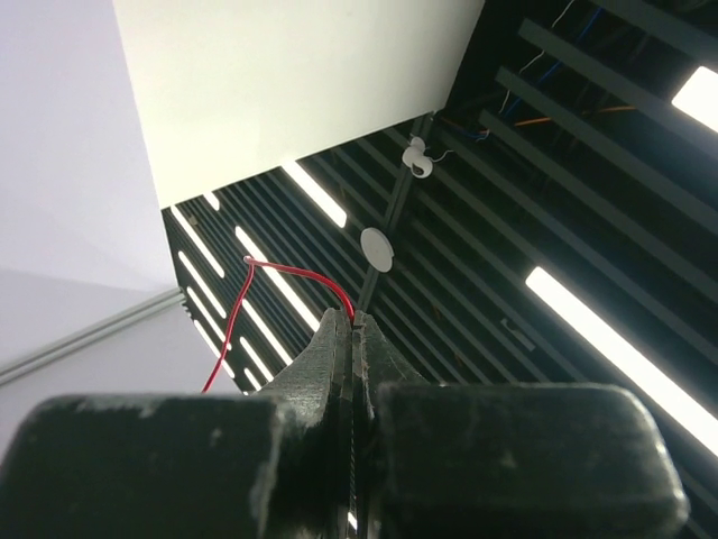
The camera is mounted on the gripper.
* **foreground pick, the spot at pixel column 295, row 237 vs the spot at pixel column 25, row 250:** The spot at pixel column 25, row 250
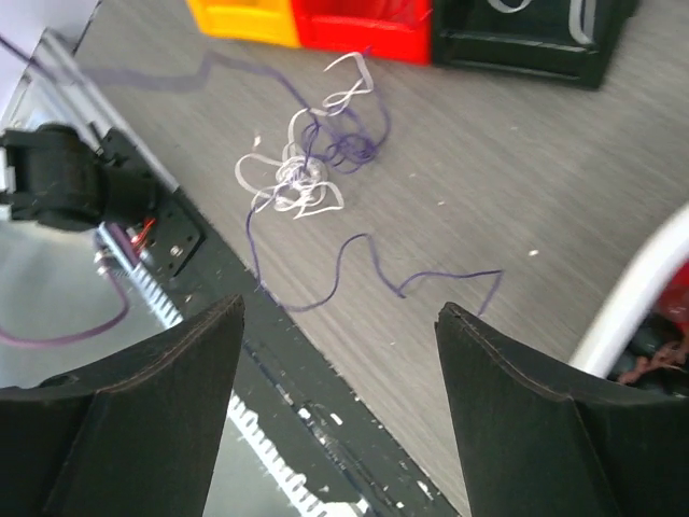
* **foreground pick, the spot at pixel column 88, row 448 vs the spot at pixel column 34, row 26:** The spot at pixel column 88, row 448
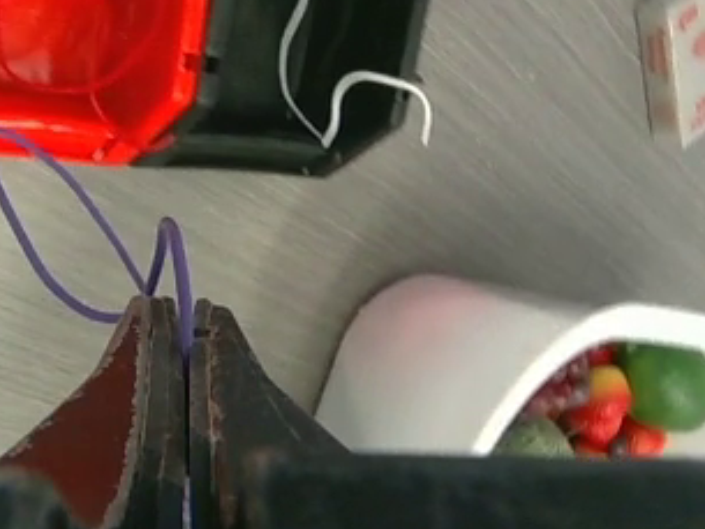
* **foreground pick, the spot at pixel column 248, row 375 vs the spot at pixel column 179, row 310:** The spot at pixel column 248, row 375
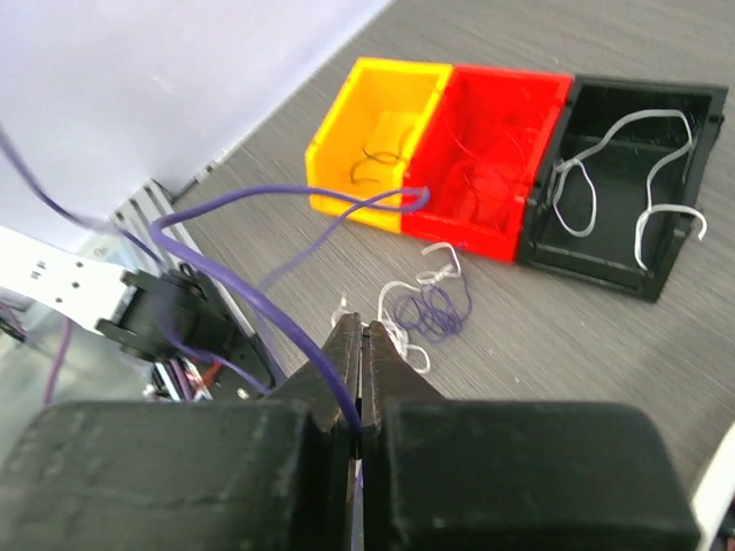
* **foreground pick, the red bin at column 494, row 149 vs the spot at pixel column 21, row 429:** The red bin at column 494, row 149
